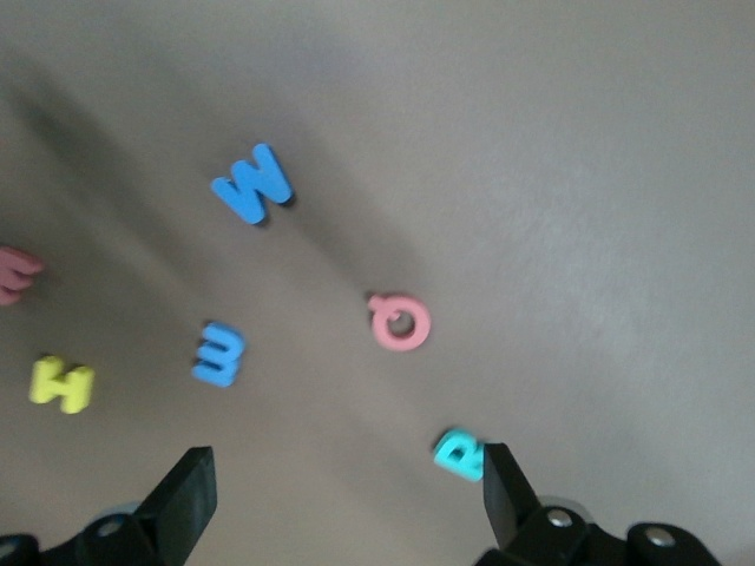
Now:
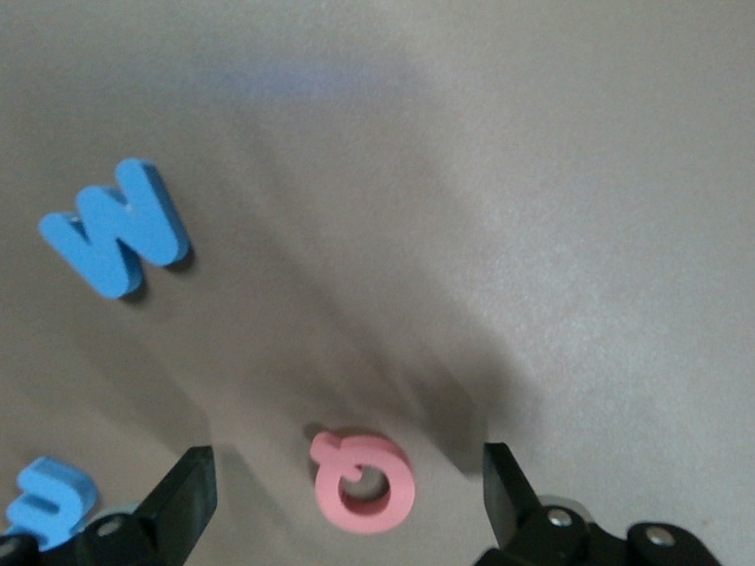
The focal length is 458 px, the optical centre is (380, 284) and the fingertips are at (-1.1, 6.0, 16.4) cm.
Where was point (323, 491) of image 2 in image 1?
[377, 327]
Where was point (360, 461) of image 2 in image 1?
[398, 308]
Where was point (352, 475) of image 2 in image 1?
[394, 316]
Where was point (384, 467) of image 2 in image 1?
[412, 312]
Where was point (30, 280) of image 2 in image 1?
[202, 217]
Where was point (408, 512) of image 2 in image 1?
[427, 334]
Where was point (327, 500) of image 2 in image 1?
[379, 332]
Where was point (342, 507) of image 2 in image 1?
[389, 334]
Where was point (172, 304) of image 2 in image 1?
[284, 226]
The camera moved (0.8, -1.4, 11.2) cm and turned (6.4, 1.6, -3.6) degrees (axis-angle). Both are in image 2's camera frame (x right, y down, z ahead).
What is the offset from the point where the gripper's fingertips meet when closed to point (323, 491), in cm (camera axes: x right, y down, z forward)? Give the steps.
In image 1: (377, 327)
Lens distortion: small
With the camera's turn undone = (377, 327) rotated by (-6.4, -1.6, 3.6) degrees = (360, 379)
Shift in y = 379 - 491 = -112 px
Pixels from centre = 379 - 284 = 95 px
Depth = (focal length × move down - pixels from centre × move ahead) / shift = (458 × (-1.4) - 95 × 11.2) / (-112) = (-641.2 - 1064) / (-112) = -1705.2 / (-112) = 15.2 cm
Right of the camera = (x - centre x) × depth / focal length = (323 - 380) × 15.2 / 458 = -1.9 cm
Down from the camera = (y - centre y) × depth / focal length = (491 - 284) × 15.2 / 458 = 6.9 cm
Offset = (right, down, depth) - fingertips = (-1.9, 6.9, 15.2) - (-1.1, 6.0, 16.4) = (-0.8, 0.9, -1.2) cm
Is that point where the fingertips would close? yes
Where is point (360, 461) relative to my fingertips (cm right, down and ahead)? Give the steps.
In image 1: (398, 308)
Lens distortion: small
With the camera's turn undone = (398, 308) rotated by (-6.4, -1.6, 3.6) degrees = (382, 360)
Shift in y = 360 - 461 = -101 px
Pixels from centre = 360 - 284 = 76 px
Depth = (focal length × move down - pixels from centre × move ahead) / shift = (458 × (-1.4) - 76 × 11.2) / (-101) = (-641.2 - 851.2) / (-101) = -1492.4 / (-101) = 14.8 cm
Right of the camera = (x - centre x) × depth / focal length = (360 - 380) × 14.8 / 458 = -0.6 cm
Down from the camera = (y - centre y) × depth / focal length = (461 - 284) × 14.8 / 458 = 5.7 cm
Offset = (right, down, depth) - fingertips = (-0.6, 5.7, 14.8) - (-1.1, 6.0, 16.4) = (0.5, -0.3, -1.6) cm
Is that point where the fingertips would close? yes
